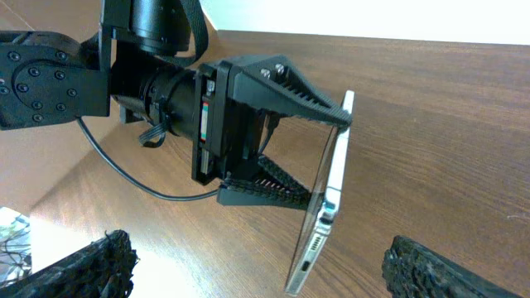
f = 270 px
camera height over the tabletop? 32.3 cm
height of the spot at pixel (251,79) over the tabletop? 24.0 cm
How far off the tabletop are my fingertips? 23.9 cm
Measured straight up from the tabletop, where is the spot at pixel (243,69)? 24.6 cm
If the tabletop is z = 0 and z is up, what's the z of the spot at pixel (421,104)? 0.0 cm
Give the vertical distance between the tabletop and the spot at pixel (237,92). 23.6 cm
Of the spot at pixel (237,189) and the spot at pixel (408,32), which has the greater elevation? the spot at pixel (237,189)
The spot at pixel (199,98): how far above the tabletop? 23.8 cm
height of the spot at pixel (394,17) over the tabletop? 4.4 cm
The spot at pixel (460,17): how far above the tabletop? 4.3 cm
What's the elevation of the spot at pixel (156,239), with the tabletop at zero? 0.0 cm
